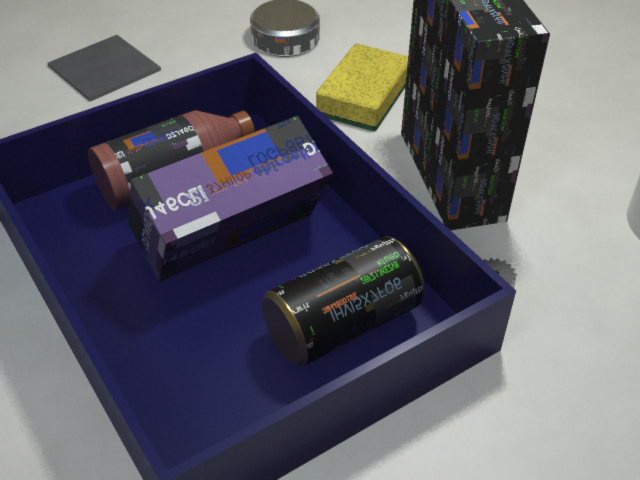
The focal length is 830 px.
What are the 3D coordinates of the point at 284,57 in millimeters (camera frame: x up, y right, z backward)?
(221, -43, -1004)

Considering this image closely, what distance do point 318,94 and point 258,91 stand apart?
0.065 m

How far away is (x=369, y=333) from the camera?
0.700 m

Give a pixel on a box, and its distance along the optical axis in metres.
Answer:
(471, 102), 0.687 metres

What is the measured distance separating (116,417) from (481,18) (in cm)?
42.0

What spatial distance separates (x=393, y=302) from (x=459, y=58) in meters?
0.210

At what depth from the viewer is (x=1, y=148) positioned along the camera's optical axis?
76.7cm

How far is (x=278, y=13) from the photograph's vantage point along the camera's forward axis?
3.312ft

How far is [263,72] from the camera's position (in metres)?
0.861

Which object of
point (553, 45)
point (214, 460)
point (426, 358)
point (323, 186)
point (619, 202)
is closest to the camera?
point (214, 460)

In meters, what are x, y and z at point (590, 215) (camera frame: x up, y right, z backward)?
(0.024, 0.264, -0.809)

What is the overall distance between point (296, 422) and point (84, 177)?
39.7 centimetres

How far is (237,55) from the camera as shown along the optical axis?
39.64 inches

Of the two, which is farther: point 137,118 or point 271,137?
point 137,118

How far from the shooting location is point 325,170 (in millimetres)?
726

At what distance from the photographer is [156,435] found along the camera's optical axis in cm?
62.9

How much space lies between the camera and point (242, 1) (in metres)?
1.099

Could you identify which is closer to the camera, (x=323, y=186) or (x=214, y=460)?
(x=214, y=460)

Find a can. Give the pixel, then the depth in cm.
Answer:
(285, 27), 98.7 cm
